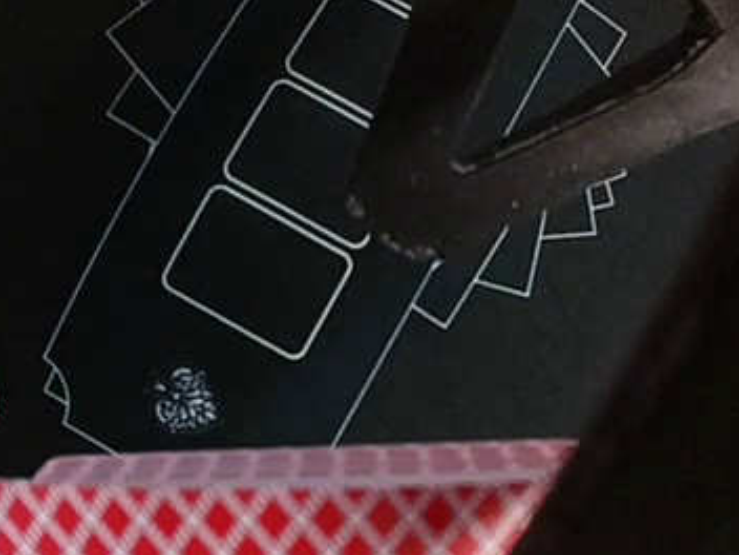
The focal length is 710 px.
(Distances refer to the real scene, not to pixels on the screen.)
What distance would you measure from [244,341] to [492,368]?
7.2cm

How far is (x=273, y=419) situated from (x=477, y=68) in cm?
13.4

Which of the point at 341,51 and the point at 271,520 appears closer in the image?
the point at 271,520

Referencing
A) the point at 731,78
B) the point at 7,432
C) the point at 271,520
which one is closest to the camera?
the point at 271,520

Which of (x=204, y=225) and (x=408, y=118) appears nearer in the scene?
(x=408, y=118)

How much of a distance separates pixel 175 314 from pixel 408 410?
7.2 centimetres

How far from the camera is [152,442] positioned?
7.61 inches

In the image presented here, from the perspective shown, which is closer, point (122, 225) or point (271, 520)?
point (271, 520)

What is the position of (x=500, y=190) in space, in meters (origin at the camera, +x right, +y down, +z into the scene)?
(0.018, -0.012, 0.095)

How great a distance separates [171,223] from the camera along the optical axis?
0.195 m

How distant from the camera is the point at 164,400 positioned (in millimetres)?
194

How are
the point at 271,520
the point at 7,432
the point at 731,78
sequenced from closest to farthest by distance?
the point at 271,520 → the point at 731,78 → the point at 7,432

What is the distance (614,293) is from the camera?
20.7 cm

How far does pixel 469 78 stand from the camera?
0.089 metres

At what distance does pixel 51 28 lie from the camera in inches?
7.59

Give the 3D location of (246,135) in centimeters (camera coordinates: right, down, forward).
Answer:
(-3.5, -4.1, 19.8)

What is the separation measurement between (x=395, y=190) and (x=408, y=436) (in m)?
0.120

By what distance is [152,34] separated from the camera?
19.6cm

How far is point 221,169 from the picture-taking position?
197mm

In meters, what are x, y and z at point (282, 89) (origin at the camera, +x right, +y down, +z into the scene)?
(-0.025, -0.054, 0.199)

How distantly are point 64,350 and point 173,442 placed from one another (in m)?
0.042

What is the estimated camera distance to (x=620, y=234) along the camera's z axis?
0.207 meters

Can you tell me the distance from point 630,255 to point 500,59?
7.1 centimetres
